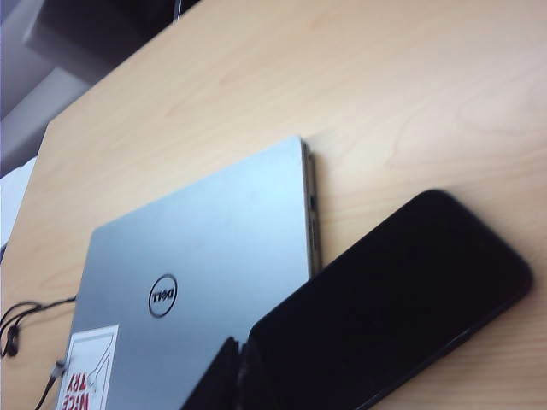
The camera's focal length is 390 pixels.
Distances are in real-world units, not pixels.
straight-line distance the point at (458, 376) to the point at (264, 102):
307 millimetres
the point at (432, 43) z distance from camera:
309 millimetres
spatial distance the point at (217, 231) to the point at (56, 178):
515 millimetres
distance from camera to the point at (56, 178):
716 millimetres
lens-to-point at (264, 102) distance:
414 millimetres
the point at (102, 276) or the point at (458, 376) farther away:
The point at (102, 276)
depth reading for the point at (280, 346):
247 millimetres
